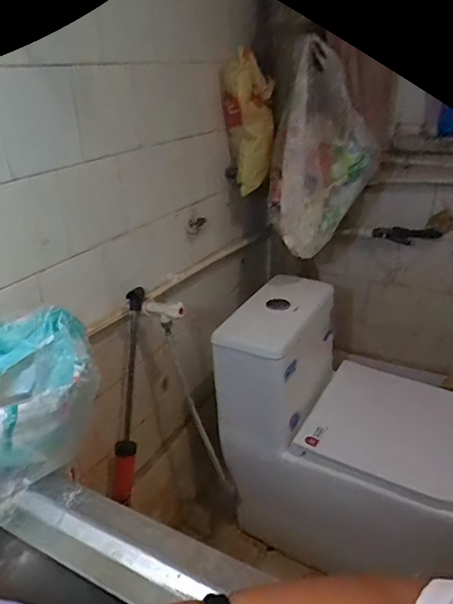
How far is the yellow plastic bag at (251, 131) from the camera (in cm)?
124.6
